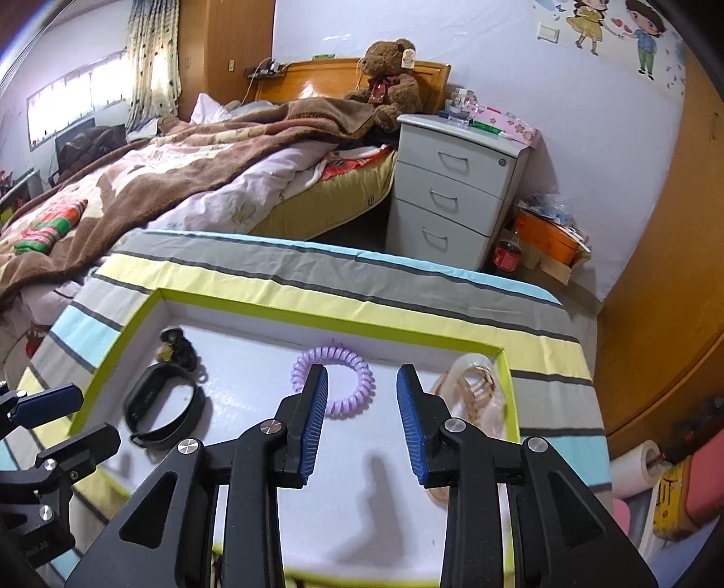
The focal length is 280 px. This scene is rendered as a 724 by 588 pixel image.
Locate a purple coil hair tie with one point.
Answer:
(334, 351)

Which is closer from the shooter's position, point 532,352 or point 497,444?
point 497,444

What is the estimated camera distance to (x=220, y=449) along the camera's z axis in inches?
2.73

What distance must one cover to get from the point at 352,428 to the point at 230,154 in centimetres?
88.3

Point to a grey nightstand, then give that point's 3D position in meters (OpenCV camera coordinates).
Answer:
(457, 190), at (0.308, -0.358, 0.793)

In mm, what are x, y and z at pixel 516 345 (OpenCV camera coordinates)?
(140, 37, 219)

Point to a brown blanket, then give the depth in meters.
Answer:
(158, 181), 0.528 meters

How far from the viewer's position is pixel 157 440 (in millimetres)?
120

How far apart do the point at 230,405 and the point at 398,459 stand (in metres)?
0.113

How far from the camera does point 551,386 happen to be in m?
0.189

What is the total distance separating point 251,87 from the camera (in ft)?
4.846

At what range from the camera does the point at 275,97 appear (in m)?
1.500

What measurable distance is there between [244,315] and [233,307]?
0.034ft

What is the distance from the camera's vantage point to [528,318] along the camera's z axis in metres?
0.244

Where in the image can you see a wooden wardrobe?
(669, 272)

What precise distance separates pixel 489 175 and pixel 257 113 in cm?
101.4

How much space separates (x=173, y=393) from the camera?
0.160 metres

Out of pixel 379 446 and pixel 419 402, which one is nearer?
pixel 419 402

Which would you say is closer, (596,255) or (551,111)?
(551,111)

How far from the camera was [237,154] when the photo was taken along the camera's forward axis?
27.78 inches

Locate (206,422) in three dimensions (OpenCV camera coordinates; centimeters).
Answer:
(-10.0, 7.8, 15.0)

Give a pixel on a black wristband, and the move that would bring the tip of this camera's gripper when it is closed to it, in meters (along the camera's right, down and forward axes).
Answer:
(135, 398), offset (-0.153, 0.027, 0.005)
